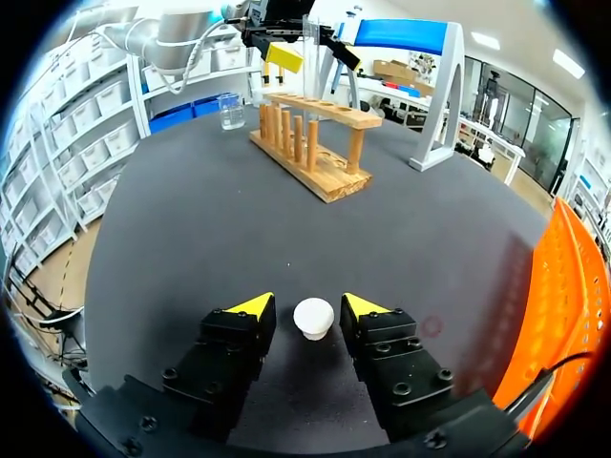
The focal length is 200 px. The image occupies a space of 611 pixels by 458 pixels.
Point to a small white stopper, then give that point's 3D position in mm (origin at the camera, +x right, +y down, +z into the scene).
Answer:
(313, 317), at (2, 50, 98)

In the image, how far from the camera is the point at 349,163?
21.9cm

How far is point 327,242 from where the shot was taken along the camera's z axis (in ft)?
0.560

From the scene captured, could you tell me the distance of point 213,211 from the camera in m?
0.201

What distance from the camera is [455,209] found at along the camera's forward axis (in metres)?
0.207

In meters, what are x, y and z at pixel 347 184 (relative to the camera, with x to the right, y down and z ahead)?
(0.041, -0.041, 0.210)

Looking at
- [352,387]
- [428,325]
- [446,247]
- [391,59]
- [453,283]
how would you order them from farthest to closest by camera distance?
[391,59] → [446,247] → [453,283] → [428,325] → [352,387]

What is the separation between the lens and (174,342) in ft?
0.327

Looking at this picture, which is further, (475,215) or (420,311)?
(475,215)

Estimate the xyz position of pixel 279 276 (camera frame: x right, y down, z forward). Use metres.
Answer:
(-0.023, 0.040, 0.146)

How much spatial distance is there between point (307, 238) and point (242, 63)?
1.889m

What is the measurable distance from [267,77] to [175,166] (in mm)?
1665

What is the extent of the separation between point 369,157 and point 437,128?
0.397 feet

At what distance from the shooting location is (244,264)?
0.503 feet

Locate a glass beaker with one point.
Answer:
(229, 110)

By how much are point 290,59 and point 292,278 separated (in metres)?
0.204

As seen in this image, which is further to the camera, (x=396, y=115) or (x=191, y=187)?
(x=396, y=115)

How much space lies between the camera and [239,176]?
25.1cm

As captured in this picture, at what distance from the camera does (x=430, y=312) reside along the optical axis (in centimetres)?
11.9
